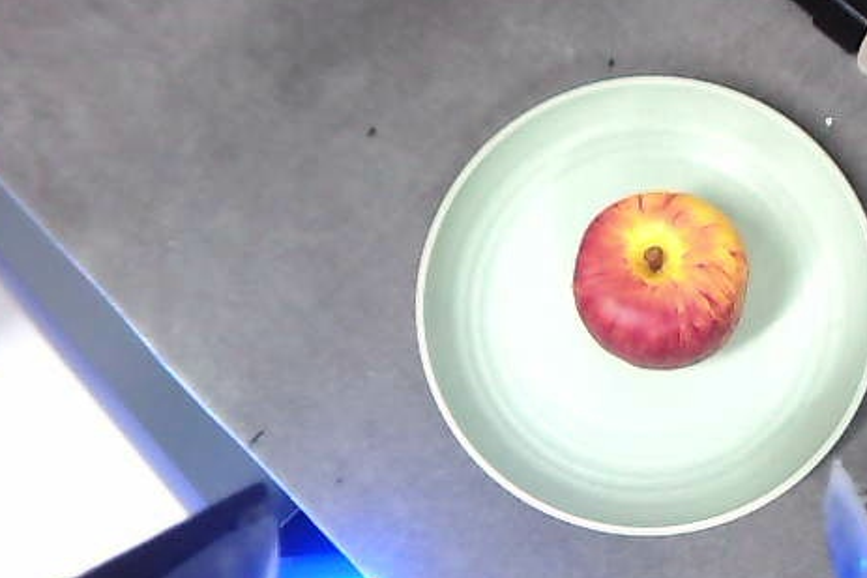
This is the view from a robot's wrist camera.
Operator: If the image is split into two equal columns numbered 0 and 1 from the right, which holds the apple, column 0 or column 1?
Robot: Column 0.
Operator: Would a leftward sideways sweep of the gripper, in the camera's view, be the direction that could clip the apple?
Robot: No.
